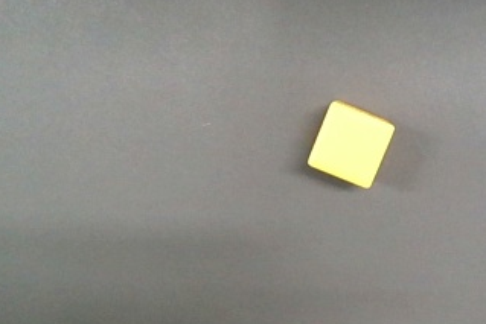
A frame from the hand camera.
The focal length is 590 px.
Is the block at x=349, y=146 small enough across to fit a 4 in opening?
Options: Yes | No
Yes
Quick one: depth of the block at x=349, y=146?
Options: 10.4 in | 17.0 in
17.0 in
